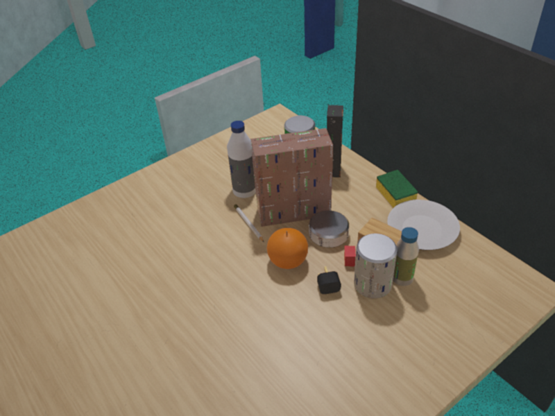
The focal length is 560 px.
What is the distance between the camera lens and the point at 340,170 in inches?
53.83

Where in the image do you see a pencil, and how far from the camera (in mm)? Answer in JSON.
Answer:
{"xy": [248, 222], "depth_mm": 1236}

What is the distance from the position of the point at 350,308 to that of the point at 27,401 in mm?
591

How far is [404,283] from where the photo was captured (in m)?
1.095

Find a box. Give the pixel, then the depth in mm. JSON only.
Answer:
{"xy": [336, 135], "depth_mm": 1264}

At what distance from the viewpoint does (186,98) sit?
7.986 ft

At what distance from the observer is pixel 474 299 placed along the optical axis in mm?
1069

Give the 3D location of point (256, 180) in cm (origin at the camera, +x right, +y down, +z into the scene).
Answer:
(-4.4, -5.7, 116.4)

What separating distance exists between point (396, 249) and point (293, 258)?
0.201 metres

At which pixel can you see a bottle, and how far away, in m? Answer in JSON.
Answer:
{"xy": [241, 161], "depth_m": 1.235}

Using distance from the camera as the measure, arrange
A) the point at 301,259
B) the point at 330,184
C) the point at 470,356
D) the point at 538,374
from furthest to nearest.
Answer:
the point at 538,374 > the point at 330,184 > the point at 301,259 > the point at 470,356

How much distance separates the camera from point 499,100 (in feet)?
4.497

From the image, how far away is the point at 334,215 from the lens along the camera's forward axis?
1.201 metres

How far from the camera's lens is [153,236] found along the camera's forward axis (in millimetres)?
1230

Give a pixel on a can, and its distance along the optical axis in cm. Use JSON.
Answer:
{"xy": [329, 229], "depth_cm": 117.3}

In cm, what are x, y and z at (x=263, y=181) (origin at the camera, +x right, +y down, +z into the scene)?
(-2.8, -5.5, 115.0)

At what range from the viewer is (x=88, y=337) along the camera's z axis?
3.430 feet

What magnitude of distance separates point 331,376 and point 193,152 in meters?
0.718

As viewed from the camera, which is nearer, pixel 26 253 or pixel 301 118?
pixel 26 253

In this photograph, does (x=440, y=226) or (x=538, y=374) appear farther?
(x=538, y=374)

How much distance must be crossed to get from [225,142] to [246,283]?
48.3cm
